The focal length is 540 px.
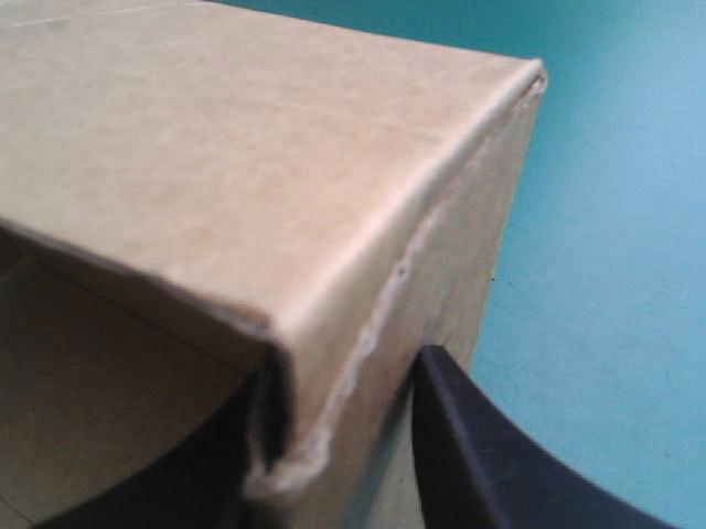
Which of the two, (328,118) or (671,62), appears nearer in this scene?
(328,118)

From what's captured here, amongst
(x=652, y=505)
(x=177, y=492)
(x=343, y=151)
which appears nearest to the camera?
(x=177, y=492)

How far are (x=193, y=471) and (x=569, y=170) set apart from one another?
323mm

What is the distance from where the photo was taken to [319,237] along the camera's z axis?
0.077 m

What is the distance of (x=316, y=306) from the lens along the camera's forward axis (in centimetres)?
6.9

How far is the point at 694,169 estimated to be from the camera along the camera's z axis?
0.335m

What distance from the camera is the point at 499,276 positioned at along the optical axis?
0.298m

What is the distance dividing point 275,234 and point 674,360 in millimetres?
251

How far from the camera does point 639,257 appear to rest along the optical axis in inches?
11.72

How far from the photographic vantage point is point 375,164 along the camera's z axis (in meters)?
0.093

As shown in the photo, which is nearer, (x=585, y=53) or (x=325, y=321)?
(x=325, y=321)

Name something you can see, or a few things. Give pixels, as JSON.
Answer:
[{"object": "corner wall", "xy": [364, 332]}]

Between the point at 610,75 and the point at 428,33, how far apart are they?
14.8 centimetres

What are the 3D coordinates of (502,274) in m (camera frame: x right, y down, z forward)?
(0.082, 0.020, 0.298)

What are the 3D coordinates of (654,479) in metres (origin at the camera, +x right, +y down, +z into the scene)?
(0.125, 0.100, 0.227)

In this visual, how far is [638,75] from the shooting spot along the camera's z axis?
399mm

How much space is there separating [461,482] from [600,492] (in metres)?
0.018

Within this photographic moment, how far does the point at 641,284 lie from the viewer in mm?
286
